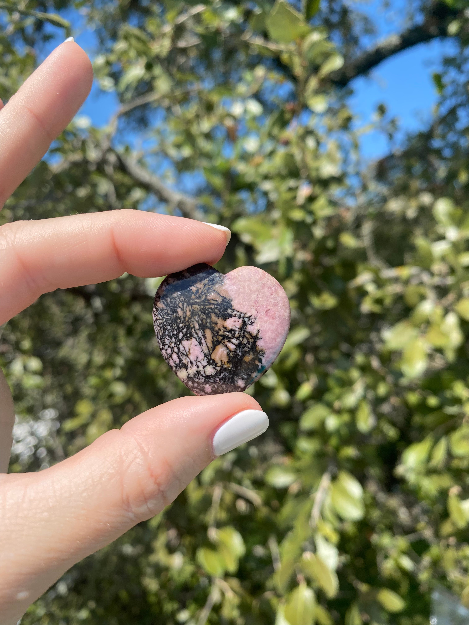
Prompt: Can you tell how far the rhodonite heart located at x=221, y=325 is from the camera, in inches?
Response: about 5 in

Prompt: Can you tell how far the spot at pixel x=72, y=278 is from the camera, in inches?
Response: about 5 in

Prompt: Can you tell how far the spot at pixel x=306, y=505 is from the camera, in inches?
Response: about 7 in

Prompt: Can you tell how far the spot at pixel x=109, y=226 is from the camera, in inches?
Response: about 5 in

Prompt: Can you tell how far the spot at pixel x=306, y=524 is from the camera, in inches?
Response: about 6 in

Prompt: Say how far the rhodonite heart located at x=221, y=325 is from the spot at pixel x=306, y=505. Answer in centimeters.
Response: about 8 cm

